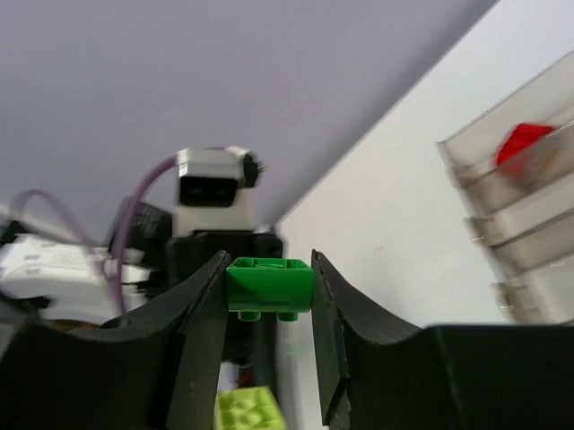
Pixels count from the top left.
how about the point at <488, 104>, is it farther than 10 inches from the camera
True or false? true
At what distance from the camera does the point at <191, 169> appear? 8.8 inches
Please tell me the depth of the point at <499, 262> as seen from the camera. 12.5 inches
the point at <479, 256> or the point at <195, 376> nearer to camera the point at <195, 376>
